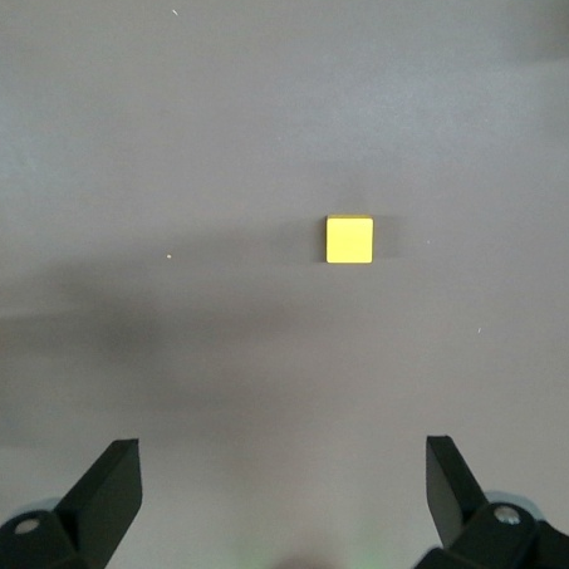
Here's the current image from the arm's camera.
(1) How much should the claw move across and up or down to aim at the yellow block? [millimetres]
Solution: 53 right, 56 up
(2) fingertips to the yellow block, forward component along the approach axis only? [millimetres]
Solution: 375
